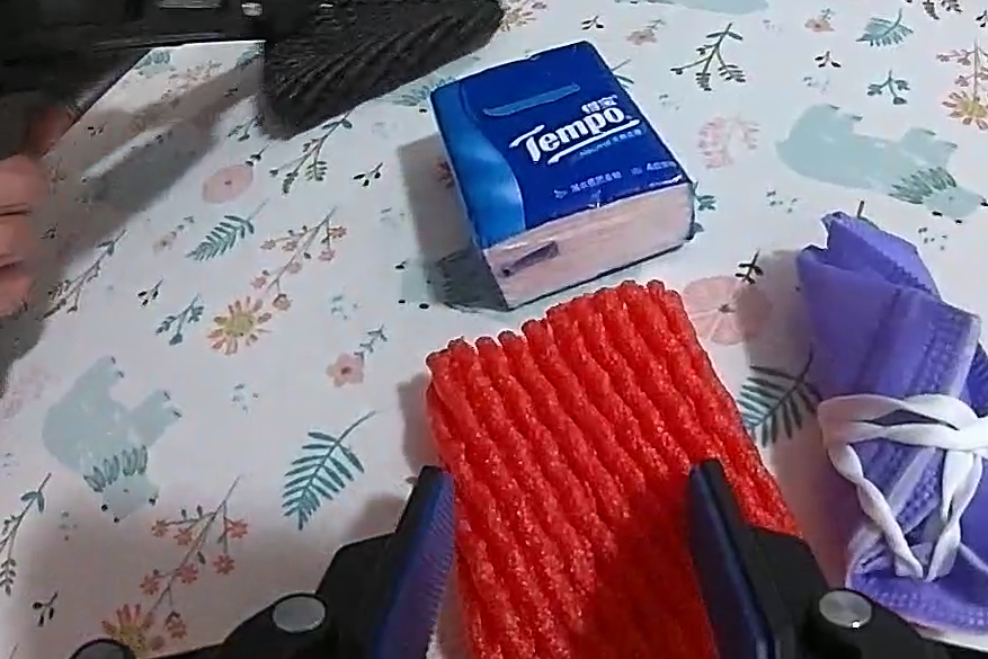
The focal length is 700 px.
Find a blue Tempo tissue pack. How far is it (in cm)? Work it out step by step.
Location: (570, 188)
Edge pixels: (462, 201), (654, 131)
Size in the image = √((654 − 462)² + (201 − 131)²) = 204 px
Actual size ≈ 5.0 cm
Distance = focal length × actual size / size in the image = 700 × 5.0 / 204 = 17.2 cm
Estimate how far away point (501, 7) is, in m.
0.258
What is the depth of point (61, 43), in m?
0.130
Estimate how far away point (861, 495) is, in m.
0.116
